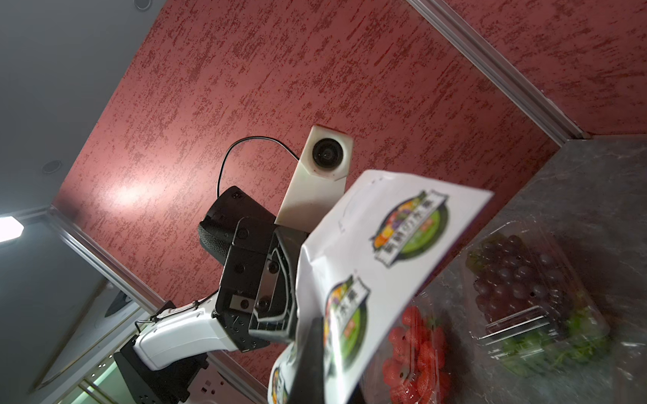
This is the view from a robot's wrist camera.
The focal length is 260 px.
Prompt: How far is point [500, 381] from me, looking through this camera (centimetres)?
Response: About 39.1 centimeters.

Prompt: Need to know if point [256, 81] is further from the camera than point [599, 67]. Yes or no?
Response: Yes.

Prompt: How far is point [500, 381] located from point [584, 263] (centimetres)?
Response: About 20.6 centimeters.

Prompt: What's the range from the camera to point [545, 360] (centimetres)?
Response: About 33.8 centimeters.

